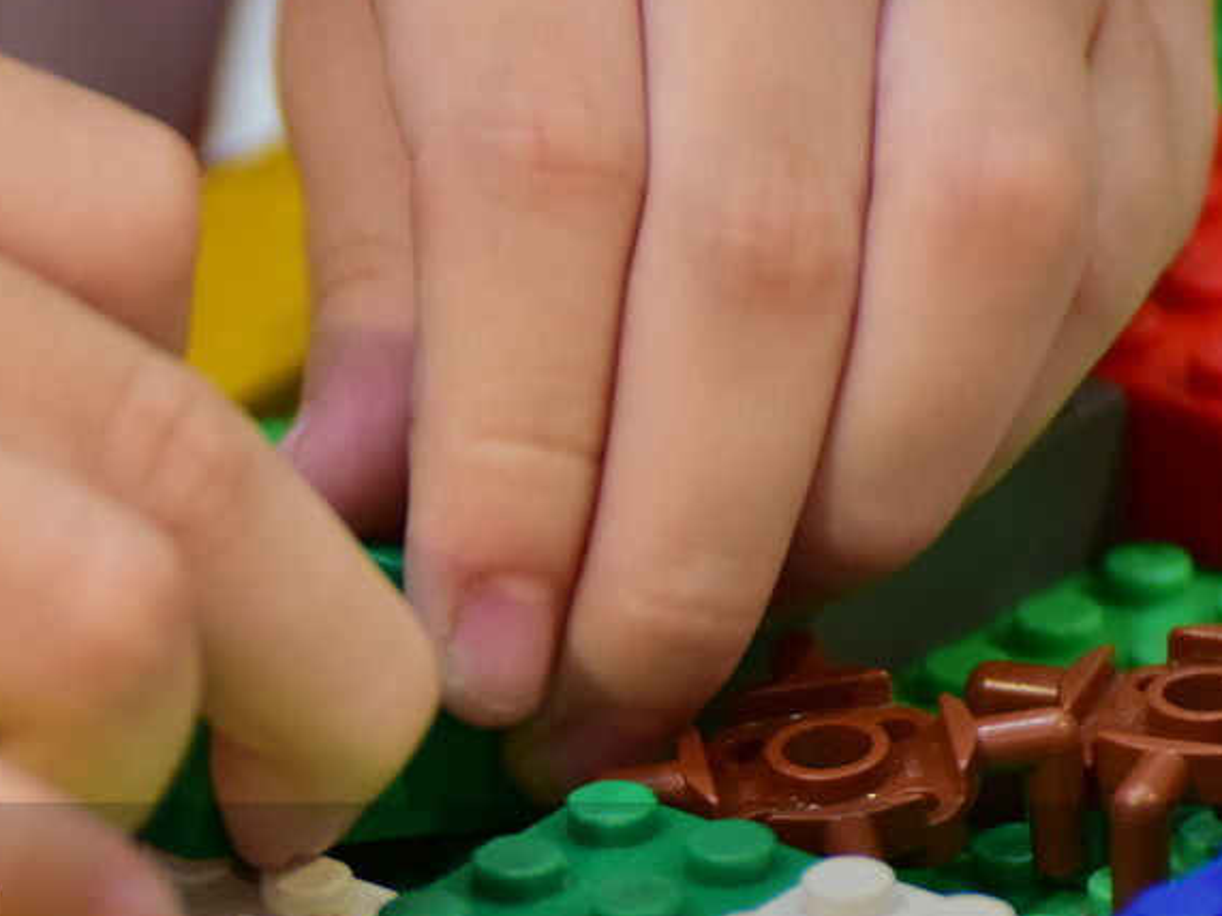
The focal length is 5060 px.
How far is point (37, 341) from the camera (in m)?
0.276
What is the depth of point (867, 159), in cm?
31.4
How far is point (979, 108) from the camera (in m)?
0.312
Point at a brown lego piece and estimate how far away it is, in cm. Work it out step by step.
Position in the image: (869, 767)
Edge pixels: (617, 771), (1077, 782)
Apparent size = sqrt((1077 - 617)^2 + (782 - 771)^2) = 460 px
True size: about 2.7 cm
Distance from the camera = focal length * true size / apparent size = 5060 * 2.7 / 460 = 29.7 cm
